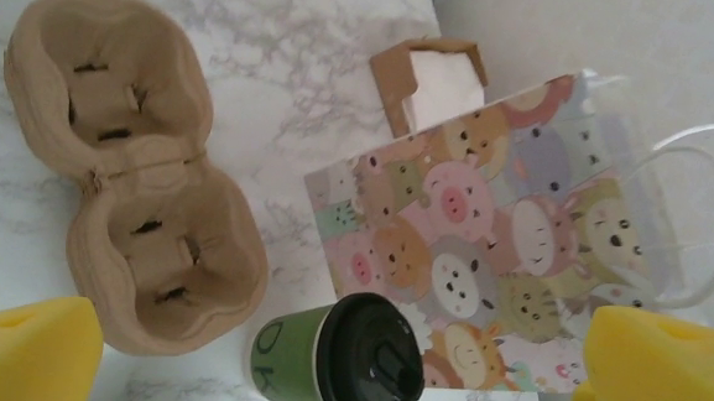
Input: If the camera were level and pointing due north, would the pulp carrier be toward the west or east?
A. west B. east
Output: A. west
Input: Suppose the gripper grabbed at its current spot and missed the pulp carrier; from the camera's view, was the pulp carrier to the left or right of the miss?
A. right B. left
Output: B. left
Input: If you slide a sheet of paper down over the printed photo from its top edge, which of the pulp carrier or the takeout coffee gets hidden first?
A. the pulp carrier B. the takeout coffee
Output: A. the pulp carrier
